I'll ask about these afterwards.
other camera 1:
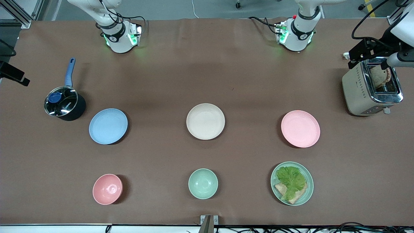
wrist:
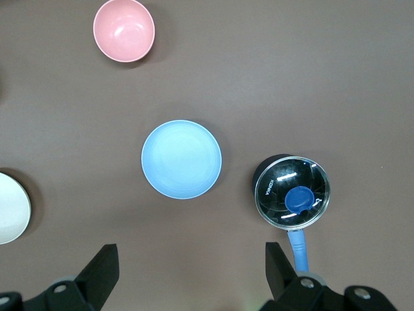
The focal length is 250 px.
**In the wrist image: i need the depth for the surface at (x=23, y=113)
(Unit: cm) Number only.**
63.2

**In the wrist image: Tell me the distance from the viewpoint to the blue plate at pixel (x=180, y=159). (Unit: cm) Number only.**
64.0

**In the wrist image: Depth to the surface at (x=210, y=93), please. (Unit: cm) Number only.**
61.7

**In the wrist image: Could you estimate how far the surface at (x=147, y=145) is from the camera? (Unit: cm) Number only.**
61.9

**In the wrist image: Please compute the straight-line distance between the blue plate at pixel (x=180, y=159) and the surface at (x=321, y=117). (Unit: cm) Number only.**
36.8

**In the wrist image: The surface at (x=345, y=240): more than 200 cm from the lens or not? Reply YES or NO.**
NO

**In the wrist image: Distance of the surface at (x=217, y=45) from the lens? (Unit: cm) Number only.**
59.9

